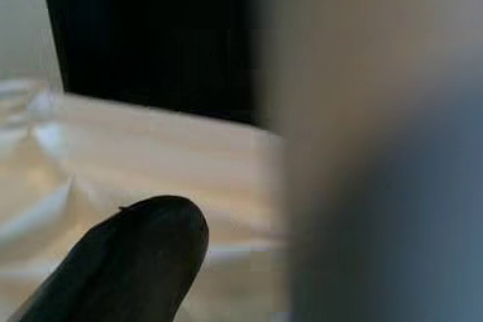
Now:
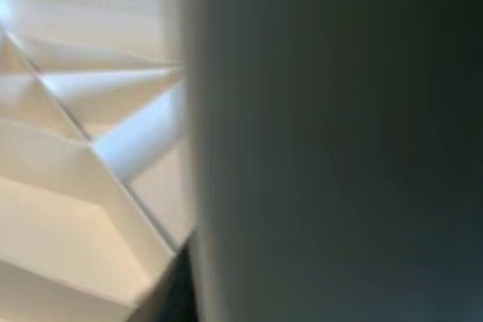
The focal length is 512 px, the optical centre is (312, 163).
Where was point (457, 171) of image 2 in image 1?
out of view
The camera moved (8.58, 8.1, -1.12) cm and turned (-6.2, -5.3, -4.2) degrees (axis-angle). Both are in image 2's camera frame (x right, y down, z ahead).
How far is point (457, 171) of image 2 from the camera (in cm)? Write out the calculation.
Match in image 1: out of view, so can't triangulate
Depth by eye ≈ 5.8 cm
